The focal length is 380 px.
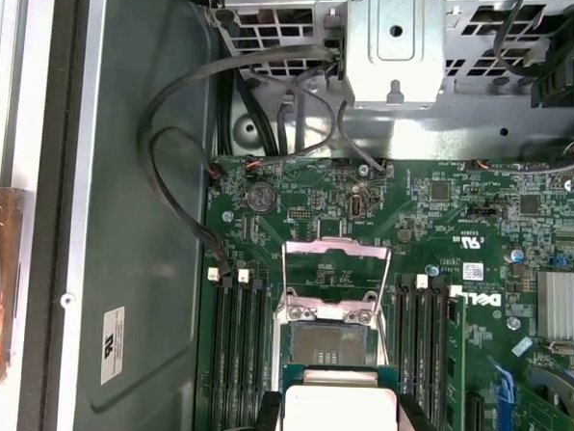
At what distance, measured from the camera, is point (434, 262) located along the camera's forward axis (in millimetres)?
257

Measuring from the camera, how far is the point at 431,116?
0.922ft

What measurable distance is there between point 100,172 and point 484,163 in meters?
0.219

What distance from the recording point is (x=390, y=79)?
0.189m

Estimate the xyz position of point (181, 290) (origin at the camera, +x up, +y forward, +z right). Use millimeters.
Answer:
(-47, 241, -66)

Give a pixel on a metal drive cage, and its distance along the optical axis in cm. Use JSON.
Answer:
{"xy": [393, 43], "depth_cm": 19.0}

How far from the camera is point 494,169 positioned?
258mm

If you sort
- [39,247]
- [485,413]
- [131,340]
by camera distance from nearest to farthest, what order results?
[39,247]
[131,340]
[485,413]

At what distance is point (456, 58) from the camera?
0.813ft

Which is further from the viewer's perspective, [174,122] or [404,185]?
[404,185]

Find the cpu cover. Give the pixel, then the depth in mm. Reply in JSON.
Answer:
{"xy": [336, 272], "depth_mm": 263}

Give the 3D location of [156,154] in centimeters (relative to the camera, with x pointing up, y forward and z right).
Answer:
(3.1, 19.9, -6.8)

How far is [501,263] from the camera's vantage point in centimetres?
25.3

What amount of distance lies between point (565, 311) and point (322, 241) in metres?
0.166

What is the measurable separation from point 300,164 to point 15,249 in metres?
0.241

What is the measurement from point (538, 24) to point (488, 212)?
110 mm

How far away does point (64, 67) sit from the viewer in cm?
13.0

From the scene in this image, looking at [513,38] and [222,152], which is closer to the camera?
[513,38]

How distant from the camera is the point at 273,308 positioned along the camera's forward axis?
10.39 inches
